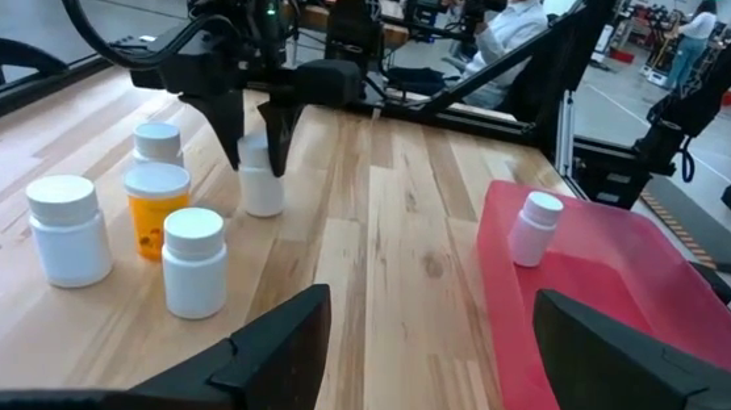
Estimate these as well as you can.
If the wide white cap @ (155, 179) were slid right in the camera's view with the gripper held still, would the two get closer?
Yes
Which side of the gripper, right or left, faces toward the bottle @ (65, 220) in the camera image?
Left
